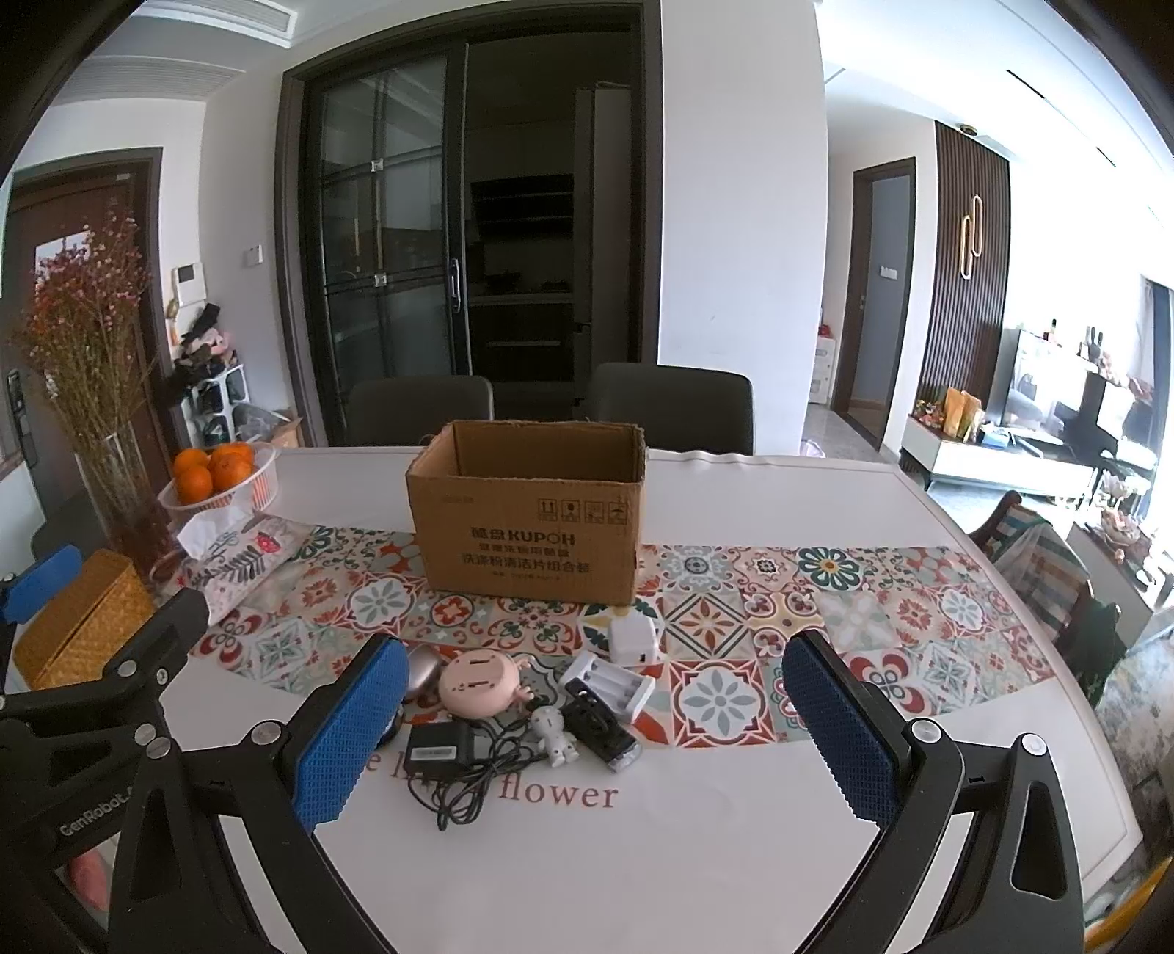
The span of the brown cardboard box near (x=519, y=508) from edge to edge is 22.5 cm.
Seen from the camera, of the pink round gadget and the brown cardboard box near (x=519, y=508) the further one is the brown cardboard box.
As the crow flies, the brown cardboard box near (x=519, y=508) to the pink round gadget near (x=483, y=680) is 16.0 cm.
